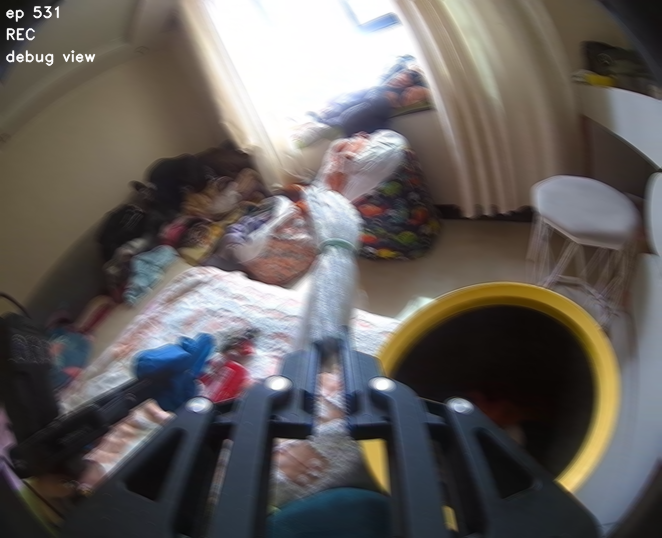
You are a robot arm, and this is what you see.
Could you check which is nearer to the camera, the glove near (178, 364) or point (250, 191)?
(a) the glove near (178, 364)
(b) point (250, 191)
(a)
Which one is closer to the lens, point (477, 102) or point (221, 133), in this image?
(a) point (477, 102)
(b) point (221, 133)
(a)
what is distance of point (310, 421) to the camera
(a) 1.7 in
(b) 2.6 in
(b)
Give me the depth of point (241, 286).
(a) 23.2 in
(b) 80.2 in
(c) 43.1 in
(a)
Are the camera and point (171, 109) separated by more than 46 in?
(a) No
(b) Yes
(b)
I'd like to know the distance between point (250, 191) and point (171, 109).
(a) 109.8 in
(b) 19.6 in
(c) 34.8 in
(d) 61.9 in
(d)
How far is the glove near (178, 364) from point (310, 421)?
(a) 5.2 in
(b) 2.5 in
(a)
